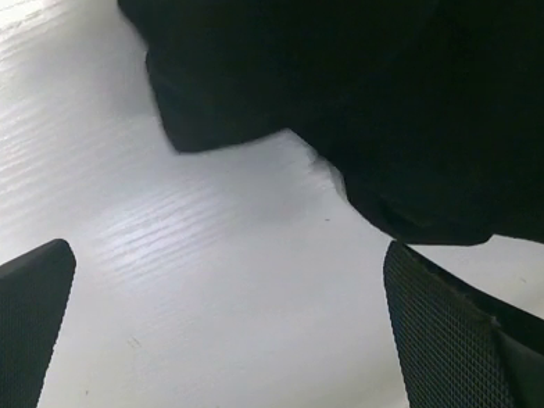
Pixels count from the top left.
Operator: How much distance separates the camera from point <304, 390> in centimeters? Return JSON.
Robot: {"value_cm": 34.1}
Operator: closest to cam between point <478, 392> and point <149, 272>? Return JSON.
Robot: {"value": "point <478, 392>"}
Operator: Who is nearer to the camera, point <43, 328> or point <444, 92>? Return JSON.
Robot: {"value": "point <43, 328>"}
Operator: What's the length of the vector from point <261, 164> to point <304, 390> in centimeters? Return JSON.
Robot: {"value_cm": 15.2}
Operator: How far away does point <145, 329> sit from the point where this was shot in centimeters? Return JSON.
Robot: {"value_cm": 29.1}
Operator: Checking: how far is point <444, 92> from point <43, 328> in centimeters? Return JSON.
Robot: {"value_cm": 22.3}
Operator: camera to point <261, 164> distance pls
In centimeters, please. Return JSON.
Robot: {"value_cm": 27.7}
